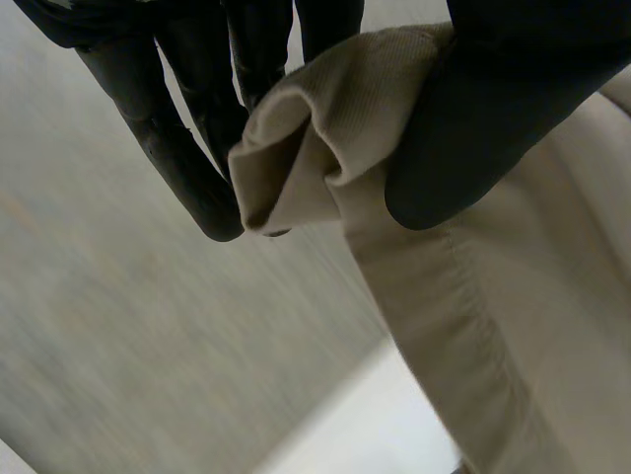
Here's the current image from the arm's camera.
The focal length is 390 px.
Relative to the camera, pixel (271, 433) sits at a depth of 0.77 m.
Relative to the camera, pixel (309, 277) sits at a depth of 0.78 m.
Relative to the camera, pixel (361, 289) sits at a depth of 0.83 m.
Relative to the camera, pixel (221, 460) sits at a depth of 0.73 m.
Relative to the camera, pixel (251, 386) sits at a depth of 0.75 m.
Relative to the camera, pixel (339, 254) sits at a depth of 0.80 m.
